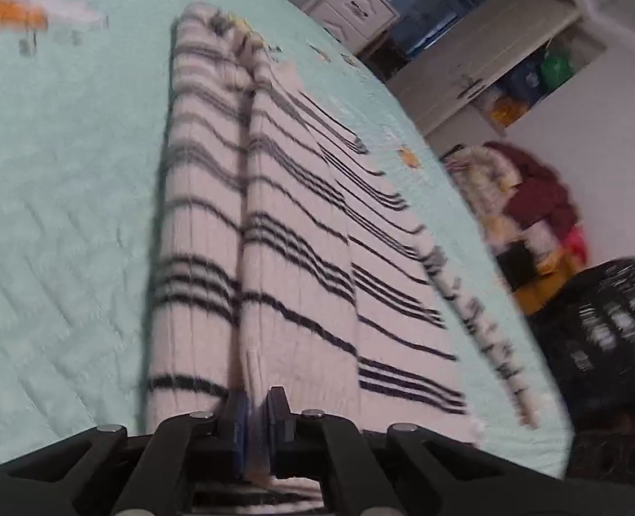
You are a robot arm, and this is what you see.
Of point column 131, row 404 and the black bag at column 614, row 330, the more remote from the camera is the black bag at column 614, row 330.
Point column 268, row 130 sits 0.280 meters from the camera.
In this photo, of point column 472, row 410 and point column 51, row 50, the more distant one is point column 472, row 410.
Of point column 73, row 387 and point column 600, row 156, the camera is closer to point column 73, row 387.
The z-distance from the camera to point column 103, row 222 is 0.167 meters.
